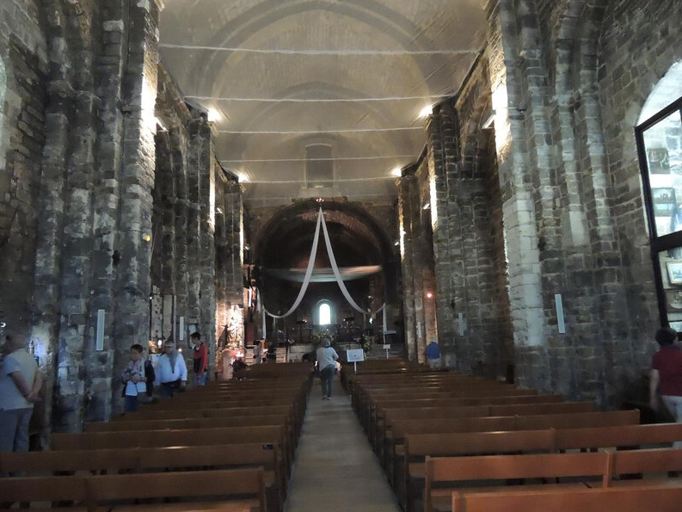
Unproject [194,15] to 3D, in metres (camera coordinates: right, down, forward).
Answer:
(-3.34, -5.51, 11.28)

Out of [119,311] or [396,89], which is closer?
[119,311]

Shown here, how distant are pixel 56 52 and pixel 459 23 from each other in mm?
8482

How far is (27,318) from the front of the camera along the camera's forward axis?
7.24m

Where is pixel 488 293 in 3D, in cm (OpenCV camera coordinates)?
(424, 106, 1414)

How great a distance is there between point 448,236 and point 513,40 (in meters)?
6.27

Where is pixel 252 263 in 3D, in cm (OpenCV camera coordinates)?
(-440, 38, 2449)

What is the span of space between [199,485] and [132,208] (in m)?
6.72

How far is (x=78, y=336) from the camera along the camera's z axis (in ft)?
24.8

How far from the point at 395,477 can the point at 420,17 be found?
35.0ft

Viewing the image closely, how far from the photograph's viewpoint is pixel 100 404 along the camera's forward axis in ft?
24.9

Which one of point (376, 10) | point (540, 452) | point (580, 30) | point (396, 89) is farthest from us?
point (396, 89)

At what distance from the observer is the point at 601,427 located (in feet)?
13.4

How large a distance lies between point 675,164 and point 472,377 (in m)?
4.69

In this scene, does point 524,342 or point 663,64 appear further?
point 524,342

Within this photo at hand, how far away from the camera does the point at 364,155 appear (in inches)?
791

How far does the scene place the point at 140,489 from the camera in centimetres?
277

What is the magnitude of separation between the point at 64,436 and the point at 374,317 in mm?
25688

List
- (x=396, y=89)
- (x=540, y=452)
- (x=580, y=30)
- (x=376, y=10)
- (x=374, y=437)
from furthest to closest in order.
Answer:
(x=396, y=89) → (x=376, y=10) → (x=580, y=30) → (x=374, y=437) → (x=540, y=452)

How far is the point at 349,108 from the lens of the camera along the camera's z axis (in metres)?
16.8

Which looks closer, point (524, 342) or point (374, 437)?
point (374, 437)

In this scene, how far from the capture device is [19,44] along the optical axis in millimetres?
7233

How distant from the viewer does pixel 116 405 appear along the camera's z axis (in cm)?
794
